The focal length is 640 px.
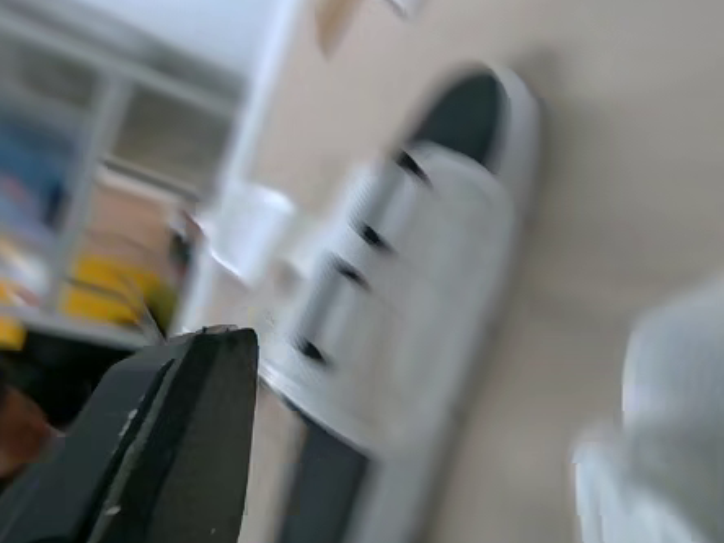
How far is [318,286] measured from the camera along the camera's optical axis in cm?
21.0

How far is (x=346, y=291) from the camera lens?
209 millimetres

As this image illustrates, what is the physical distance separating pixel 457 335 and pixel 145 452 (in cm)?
16.5

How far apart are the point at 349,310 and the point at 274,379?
0.106 ft

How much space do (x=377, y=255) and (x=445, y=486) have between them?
0.279 feet

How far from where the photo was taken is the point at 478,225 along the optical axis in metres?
0.218

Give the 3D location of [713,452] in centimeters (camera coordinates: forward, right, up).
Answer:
(8.0, 4.6, -2.4)

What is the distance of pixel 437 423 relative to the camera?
0.735ft

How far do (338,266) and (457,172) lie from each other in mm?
51

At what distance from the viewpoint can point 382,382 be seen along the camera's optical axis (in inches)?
8.43

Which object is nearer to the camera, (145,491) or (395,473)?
(145,491)

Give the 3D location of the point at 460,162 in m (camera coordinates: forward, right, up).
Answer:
(0.215, 0.033, 0.037)

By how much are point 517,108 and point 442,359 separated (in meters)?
0.092

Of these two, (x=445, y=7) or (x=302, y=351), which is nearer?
(x=302, y=351)

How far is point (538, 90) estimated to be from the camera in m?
0.240

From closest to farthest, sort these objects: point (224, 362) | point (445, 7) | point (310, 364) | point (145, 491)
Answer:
point (145, 491)
point (224, 362)
point (310, 364)
point (445, 7)

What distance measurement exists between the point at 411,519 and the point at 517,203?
0.387 feet

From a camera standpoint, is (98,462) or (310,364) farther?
(310,364)

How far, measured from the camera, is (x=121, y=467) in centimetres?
6.2

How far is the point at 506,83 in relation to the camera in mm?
229

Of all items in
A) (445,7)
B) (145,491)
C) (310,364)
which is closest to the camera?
(145,491)

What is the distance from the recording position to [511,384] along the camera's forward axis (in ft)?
0.684

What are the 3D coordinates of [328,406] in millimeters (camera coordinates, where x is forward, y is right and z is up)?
(202, -10, -43)
